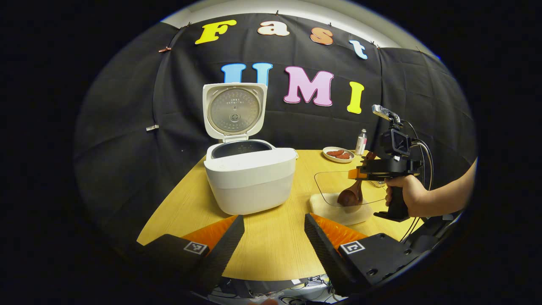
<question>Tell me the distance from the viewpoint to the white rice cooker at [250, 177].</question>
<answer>0.282 m</answer>
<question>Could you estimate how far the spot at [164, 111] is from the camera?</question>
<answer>0.662 m</answer>
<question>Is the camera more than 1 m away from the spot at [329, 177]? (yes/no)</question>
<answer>No</answer>
